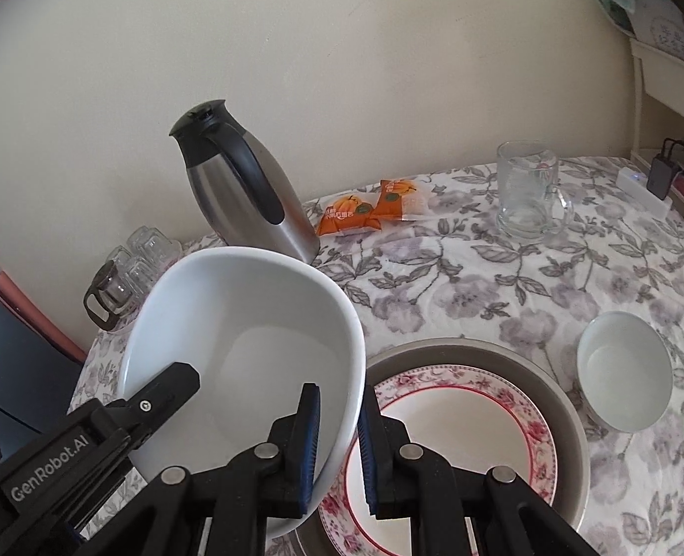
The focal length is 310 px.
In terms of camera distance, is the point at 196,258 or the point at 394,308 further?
the point at 394,308

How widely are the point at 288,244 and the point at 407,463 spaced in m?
0.376

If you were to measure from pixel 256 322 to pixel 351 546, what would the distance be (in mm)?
172

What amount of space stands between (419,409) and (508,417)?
7.6cm

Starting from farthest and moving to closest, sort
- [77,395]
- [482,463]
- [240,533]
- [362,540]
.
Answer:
[77,395]
[482,463]
[362,540]
[240,533]

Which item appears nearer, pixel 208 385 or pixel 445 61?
pixel 208 385

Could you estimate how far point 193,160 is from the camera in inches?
12.73

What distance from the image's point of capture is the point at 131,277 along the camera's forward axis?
508 millimetres

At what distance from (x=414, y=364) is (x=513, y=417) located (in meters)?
0.097

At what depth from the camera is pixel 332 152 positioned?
1.768ft

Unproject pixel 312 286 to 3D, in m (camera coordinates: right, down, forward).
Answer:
(-0.012, 0.004, 0.122)

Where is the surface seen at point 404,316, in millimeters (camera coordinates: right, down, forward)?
(71, 43, 340)

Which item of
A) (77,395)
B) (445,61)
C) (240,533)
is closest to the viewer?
(240,533)

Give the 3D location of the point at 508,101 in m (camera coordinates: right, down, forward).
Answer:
(0.304, -0.335, 0.433)

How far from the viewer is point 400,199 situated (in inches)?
16.69

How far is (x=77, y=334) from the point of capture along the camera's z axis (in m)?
1.045

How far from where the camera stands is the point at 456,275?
0.353 metres

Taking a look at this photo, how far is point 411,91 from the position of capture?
1.473ft

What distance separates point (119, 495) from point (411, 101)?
2.590ft

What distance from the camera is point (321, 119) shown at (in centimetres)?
49.5

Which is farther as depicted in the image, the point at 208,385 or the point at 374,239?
the point at 374,239

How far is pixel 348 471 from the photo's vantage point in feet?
0.685

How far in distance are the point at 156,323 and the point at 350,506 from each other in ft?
0.628
